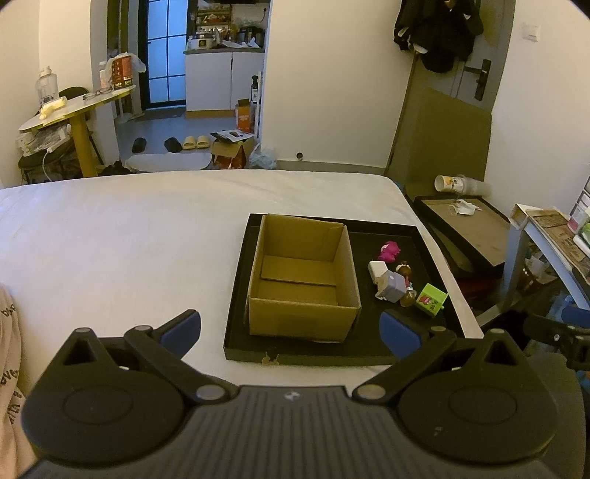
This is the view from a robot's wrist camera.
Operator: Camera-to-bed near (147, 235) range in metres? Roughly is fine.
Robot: 0.57
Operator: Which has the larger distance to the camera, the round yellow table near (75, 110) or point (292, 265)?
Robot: round yellow table near (75, 110)
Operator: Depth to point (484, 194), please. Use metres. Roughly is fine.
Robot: 0.93
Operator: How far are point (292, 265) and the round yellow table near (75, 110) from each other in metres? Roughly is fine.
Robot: 0.92
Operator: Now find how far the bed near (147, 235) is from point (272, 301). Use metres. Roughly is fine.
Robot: 0.39
